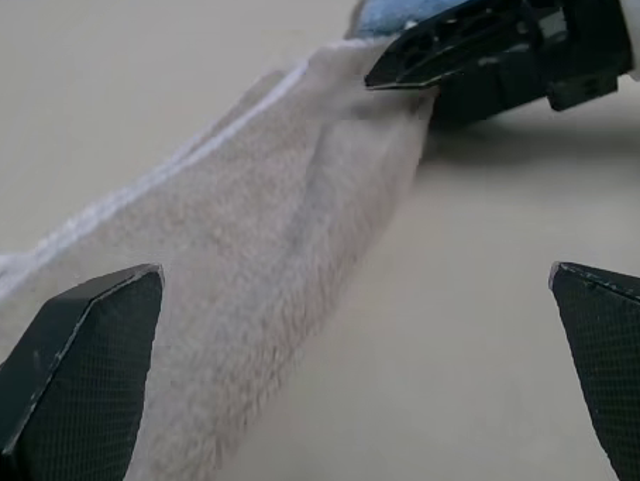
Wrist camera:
Which one's further back, the spot at pixel x=90, y=443 or the spot at pixel x=416, y=268? Answer: spot at pixel x=416, y=268
What is the distance between the camera and the spot at pixel x=585, y=182 in mm? Answer: 244
How do the spot at pixel x=41, y=330 and the spot at pixel x=295, y=390 compare, which is closer to the camera? Answer: spot at pixel x=41, y=330
Estimate depth: the spot at pixel x=320, y=327. (in mm) Answer: 180
Please report the distance between the lens and the spot at pixel x=351, y=31. (in mm) Answer: 386
Any idea how far the spot at pixel x=416, y=268 is from the spot at pixel x=320, y=327 in mm? Answer: 45
Distance between the spot at pixel x=41, y=330 and the spot at pixel x=351, y=31 please
(in mm) Answer: 358
